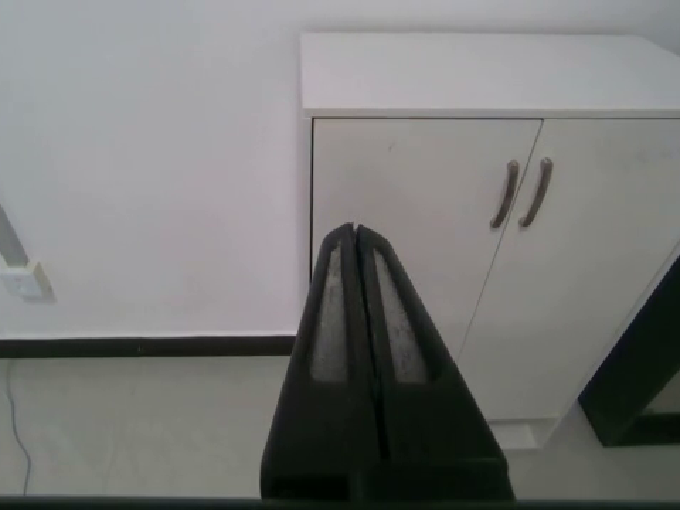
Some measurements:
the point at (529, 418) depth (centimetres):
103.1
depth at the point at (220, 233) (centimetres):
99.8
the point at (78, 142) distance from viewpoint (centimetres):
83.4
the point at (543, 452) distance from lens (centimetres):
113.8
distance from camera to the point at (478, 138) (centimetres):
54.9
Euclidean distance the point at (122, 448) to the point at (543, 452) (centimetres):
100.7
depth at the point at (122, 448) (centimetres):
105.9
